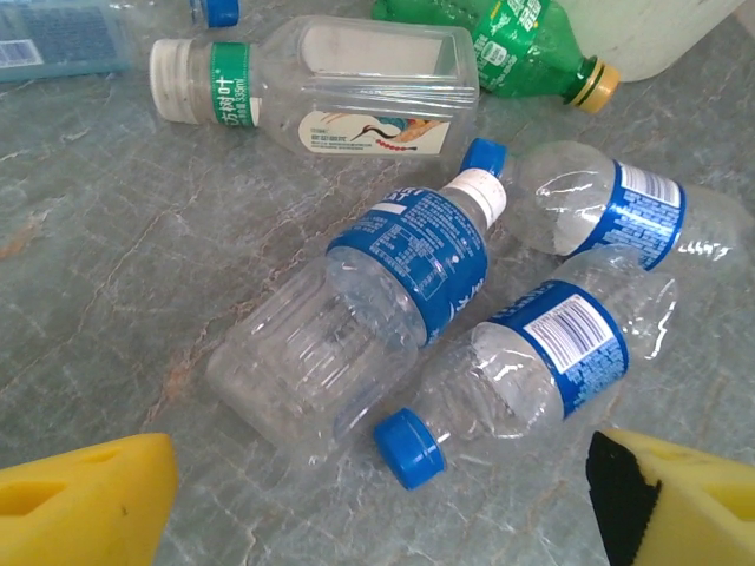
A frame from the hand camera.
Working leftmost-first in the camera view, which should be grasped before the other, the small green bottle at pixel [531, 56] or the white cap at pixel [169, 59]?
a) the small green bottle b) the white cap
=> b
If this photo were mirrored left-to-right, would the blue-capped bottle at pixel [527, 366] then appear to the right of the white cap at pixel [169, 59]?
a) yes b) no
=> b
